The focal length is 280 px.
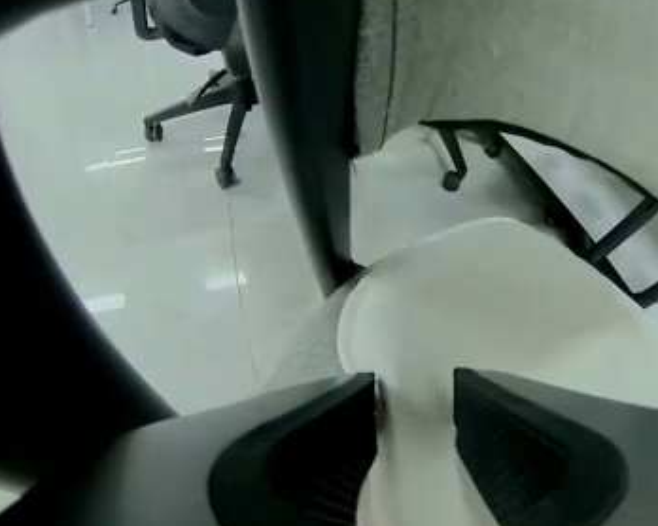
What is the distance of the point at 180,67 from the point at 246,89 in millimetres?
636

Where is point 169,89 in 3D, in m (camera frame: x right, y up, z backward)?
(-0.682, 0.663, -1.025)

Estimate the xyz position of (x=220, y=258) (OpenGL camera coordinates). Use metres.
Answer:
(-0.274, 0.010, -0.734)

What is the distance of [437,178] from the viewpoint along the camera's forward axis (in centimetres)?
87.8

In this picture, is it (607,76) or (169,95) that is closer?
(607,76)

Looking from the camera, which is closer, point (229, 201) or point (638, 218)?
point (638, 218)

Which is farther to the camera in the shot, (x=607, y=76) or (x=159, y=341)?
(x=159, y=341)

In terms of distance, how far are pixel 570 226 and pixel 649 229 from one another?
0.903 feet

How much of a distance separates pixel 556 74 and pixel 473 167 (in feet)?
2.96

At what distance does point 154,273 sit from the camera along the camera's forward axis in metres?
0.71

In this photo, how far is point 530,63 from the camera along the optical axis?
0.12 metres

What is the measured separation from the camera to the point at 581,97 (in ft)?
0.42

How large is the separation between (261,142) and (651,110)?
963 mm

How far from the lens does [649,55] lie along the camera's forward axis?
7.7 cm

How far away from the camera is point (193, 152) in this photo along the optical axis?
0.89 meters

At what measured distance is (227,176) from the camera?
801mm

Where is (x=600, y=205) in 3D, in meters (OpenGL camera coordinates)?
(0.857, 0.179, -0.630)

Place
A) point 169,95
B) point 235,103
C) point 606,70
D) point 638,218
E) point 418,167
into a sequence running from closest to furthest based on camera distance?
point 606,70 < point 638,218 < point 235,103 < point 418,167 < point 169,95

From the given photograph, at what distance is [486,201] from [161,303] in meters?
0.99

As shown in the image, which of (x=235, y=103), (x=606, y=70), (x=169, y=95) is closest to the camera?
(x=606, y=70)

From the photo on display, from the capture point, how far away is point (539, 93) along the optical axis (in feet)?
0.45

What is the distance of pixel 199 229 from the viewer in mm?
767

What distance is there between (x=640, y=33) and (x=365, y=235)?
2.346ft
